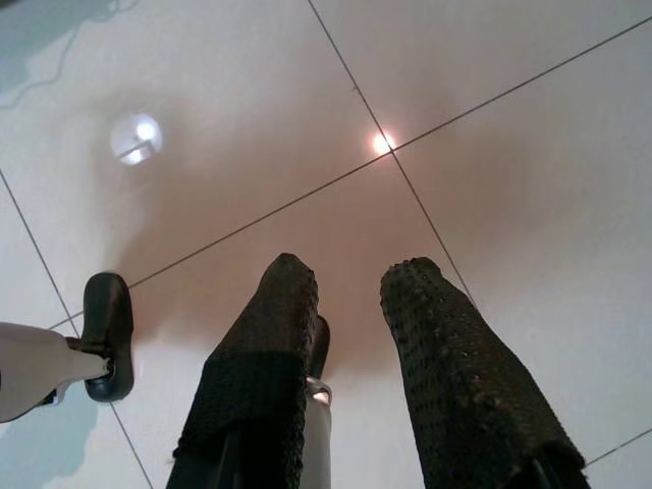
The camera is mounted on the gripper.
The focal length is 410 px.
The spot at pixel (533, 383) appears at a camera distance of 6.4 cm.
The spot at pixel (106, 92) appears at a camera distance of 65.7 cm.
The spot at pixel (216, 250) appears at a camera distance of 63.7 cm.
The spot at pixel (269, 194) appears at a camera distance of 64.1 cm.
